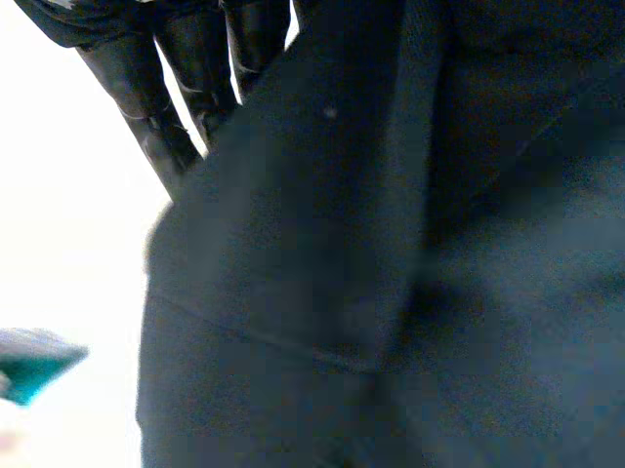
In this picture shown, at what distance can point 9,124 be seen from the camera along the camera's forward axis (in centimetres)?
41.8

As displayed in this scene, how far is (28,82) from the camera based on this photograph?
0.422 meters

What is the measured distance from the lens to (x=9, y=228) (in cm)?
43.5

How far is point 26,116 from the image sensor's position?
0.424 m

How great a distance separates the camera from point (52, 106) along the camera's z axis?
0.435 metres

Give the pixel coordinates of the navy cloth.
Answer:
[391, 293]

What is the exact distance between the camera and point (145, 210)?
507 mm
